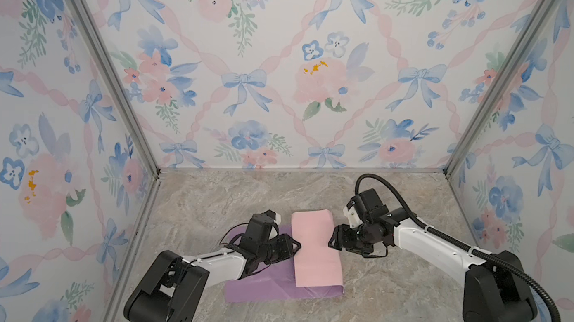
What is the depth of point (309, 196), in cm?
117.4
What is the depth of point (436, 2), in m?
0.828
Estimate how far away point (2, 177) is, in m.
0.578
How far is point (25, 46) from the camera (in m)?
0.644
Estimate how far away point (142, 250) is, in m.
1.020
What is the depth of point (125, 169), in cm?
107.7
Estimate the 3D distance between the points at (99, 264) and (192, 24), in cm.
74.5
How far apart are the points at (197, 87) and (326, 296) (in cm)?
78.1
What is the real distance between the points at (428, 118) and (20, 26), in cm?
115.7
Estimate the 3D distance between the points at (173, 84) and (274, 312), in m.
0.782
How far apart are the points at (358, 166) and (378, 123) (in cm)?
21.1
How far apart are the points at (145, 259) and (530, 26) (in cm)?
131.2
